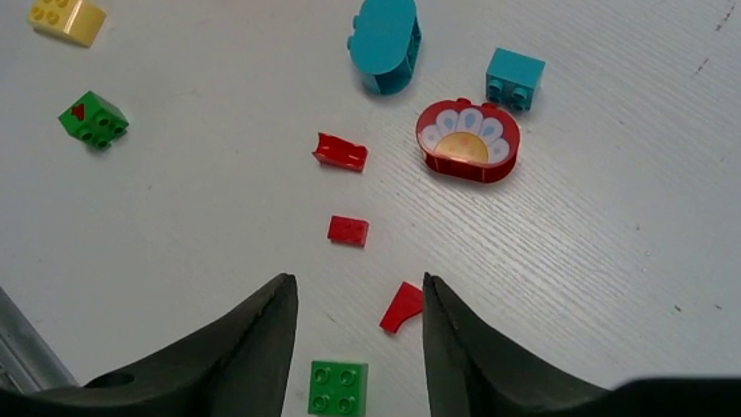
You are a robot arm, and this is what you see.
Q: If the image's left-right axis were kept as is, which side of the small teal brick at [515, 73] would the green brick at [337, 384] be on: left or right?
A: left
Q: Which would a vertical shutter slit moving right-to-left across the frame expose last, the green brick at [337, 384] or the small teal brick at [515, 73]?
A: the green brick
